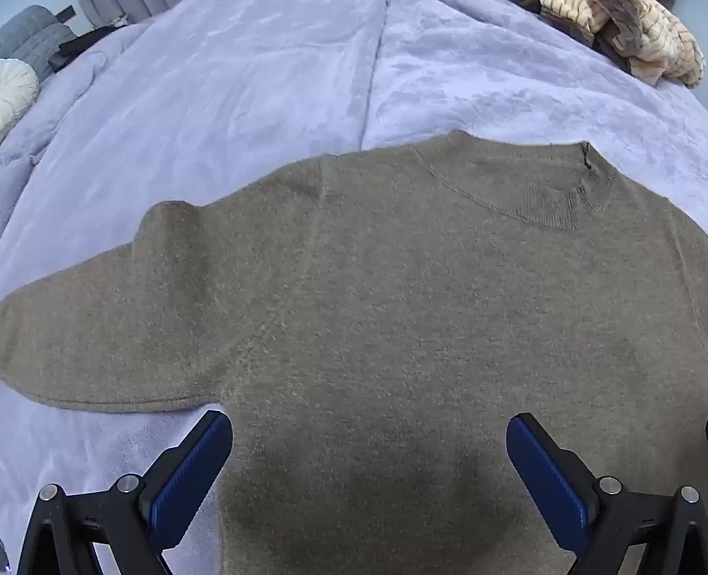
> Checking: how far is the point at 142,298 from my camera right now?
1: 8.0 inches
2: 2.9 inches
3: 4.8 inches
1: 8.0 inches
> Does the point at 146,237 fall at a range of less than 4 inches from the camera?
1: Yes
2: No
2: No
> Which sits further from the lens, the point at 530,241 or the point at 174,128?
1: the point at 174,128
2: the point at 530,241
1: the point at 174,128
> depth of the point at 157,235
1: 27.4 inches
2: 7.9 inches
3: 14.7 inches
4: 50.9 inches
2: 7.9 inches
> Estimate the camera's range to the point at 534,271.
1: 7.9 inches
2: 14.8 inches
1: 7.9 inches
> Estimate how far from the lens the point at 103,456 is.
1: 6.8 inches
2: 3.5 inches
1: 6.8 inches
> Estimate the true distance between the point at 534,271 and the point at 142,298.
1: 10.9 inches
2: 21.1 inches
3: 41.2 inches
1: 10.9 inches
